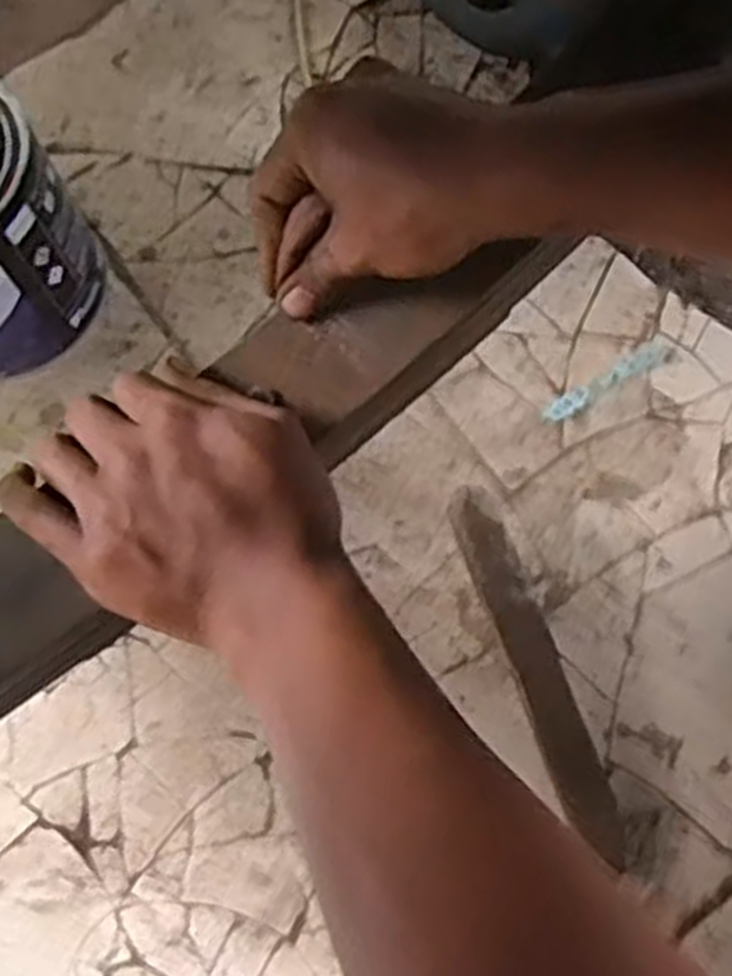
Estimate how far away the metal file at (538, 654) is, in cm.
62.2
